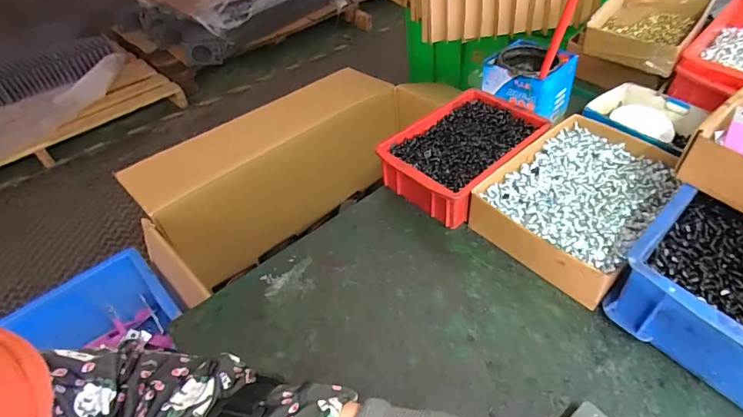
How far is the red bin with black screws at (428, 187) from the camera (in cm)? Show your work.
Opposite edges: (500, 98), (409, 201)
Actual size ≈ 17.2 cm
Apparent size = √((500 − 409)² + (201 − 98)²) = 137 px
Focal length ≈ 440 px
Depth = focal length × actual size ÷ apparent size = 440 × 17.2 ÷ 137 = 55.2 cm
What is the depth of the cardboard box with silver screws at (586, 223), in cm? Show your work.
Opposite edges: (620, 131), (528, 269)
Actual size ≈ 18.8 cm
Apparent size = √((620 − 528)² + (269 − 131)²) = 166 px
Depth = focal length × actual size ÷ apparent size = 440 × 18.8 ÷ 166 = 49.8 cm
